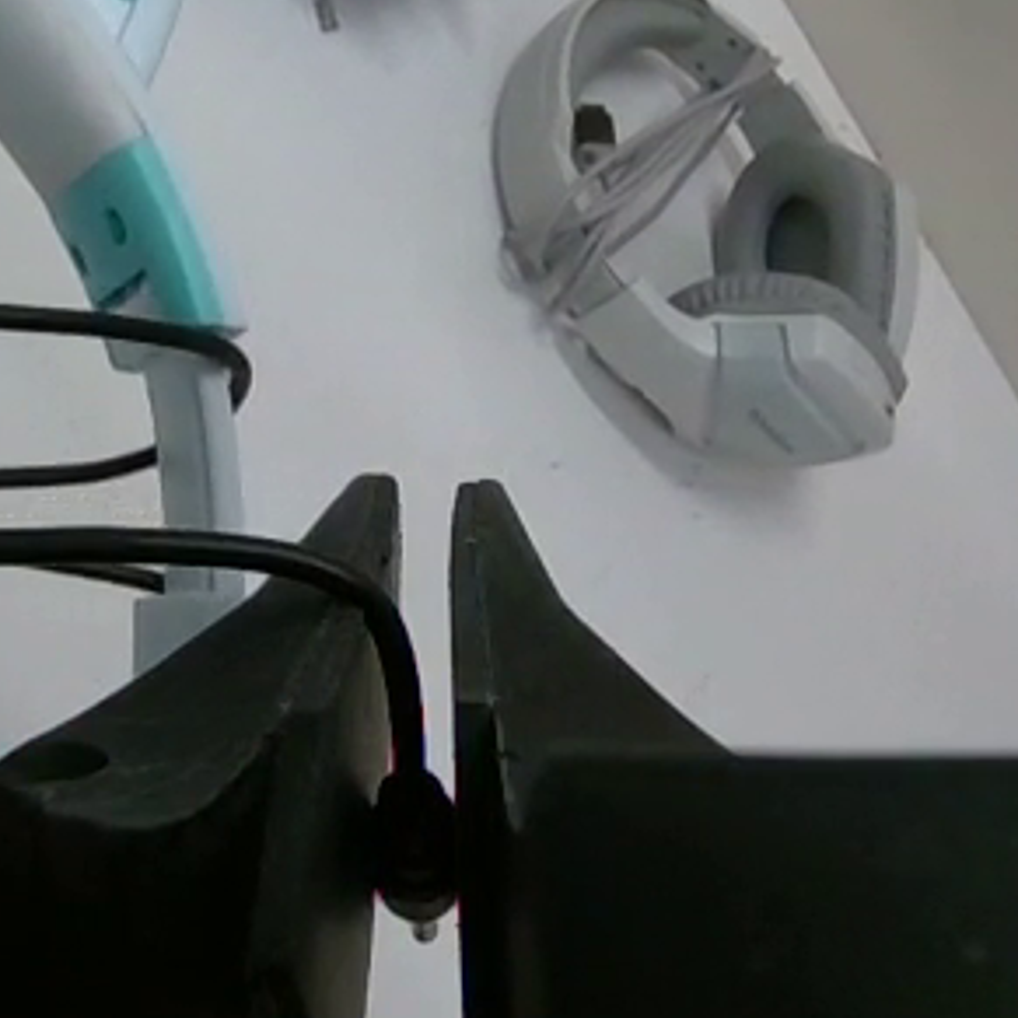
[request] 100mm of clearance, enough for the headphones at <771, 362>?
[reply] no
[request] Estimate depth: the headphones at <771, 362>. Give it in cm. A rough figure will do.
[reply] 53
